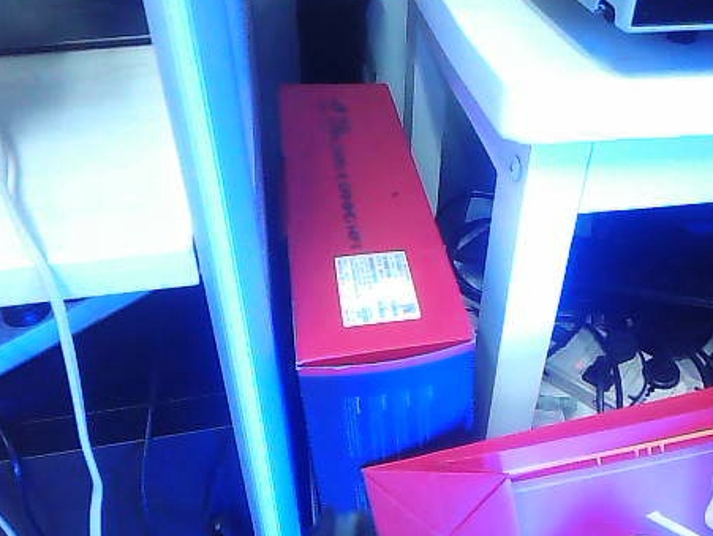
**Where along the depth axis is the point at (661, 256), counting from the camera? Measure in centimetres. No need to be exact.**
Looks like 73 cm.

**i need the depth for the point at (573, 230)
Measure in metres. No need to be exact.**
The point at (573, 230) sits about 0.43 m away.

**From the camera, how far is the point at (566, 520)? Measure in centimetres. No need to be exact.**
Roughly 45 cm from the viewpoint.

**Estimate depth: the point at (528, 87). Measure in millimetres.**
It's roughly 360 mm from the lens.

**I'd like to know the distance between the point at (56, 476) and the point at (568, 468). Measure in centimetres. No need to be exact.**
Roughly 42 cm.

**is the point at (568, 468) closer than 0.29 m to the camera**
no

